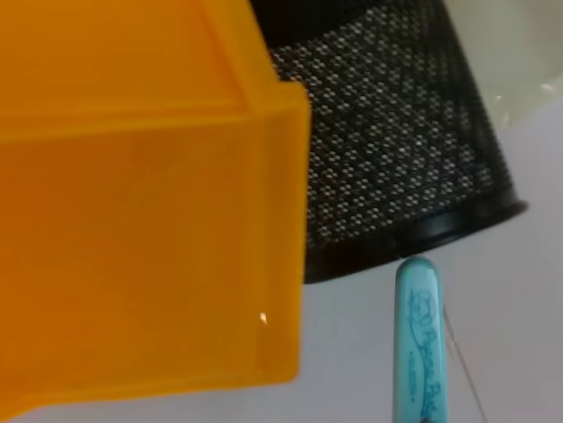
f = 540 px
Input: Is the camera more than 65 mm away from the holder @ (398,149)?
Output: yes
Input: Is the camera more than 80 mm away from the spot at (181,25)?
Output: yes
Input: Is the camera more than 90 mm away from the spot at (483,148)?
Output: yes
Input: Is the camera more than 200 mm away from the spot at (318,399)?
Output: yes
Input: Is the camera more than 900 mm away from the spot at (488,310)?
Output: no
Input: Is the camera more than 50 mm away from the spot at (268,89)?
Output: yes
